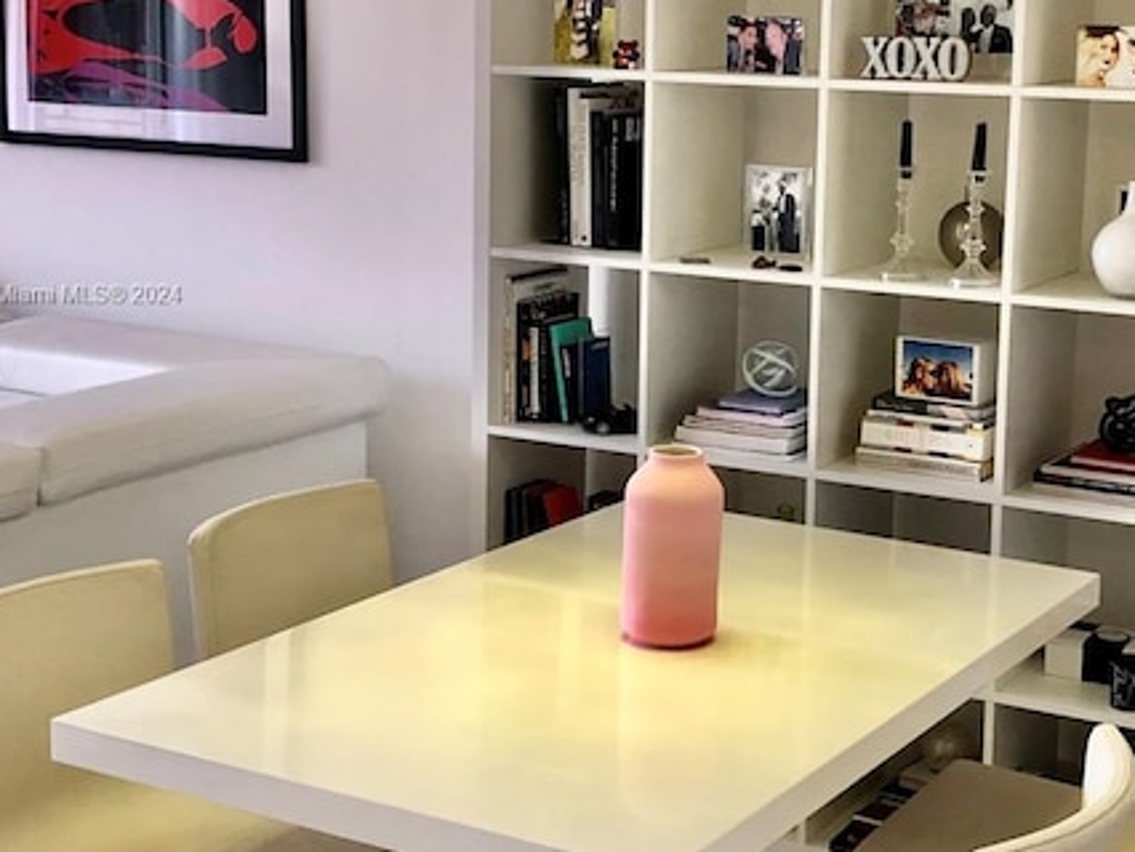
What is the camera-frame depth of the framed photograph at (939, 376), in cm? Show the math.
Opposite edges: (894, 371), (982, 371)
Physical size across the line of sight ~ 15.7 cm
Apparent size = 982 - 894 = 88 px
Focal length ~ 2060 px
Distance = focal length * physical size / apparent size = 2060 * 15.7 / 88 = 367.5 cm
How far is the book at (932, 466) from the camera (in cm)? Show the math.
Opposite edges: (856, 457), (992, 470)
Physical size across the line of sight ~ 24.3 cm
Apparent size = sqrt((992 - 856)**2 + (470 - 457)**2) = 137 px
Distance = focal length * physical size / apparent size = 2060 * 24.3 / 137 = 365.4 cm
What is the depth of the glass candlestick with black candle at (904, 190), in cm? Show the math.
Opposite edges: (913, 122), (893, 280)
Physical size across the line of sight ~ 29.4 cm
Apparent size = sqrt((913 - 893)**2 + (280 - 122)**2) = 159 px
Distance = focal length * physical size / apparent size = 2060 * 29.4 / 159 = 380.9 cm
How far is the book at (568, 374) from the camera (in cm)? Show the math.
Opposite edges: (569, 317), (577, 421)
Physical size across the line of sight ~ 20.1 cm
Apparent size = sqrt((577 - 569)**2 + (421 - 317)**2) = 104 px
Distance = focal length * physical size / apparent size = 2060 * 20.1 / 104 = 398.1 cm
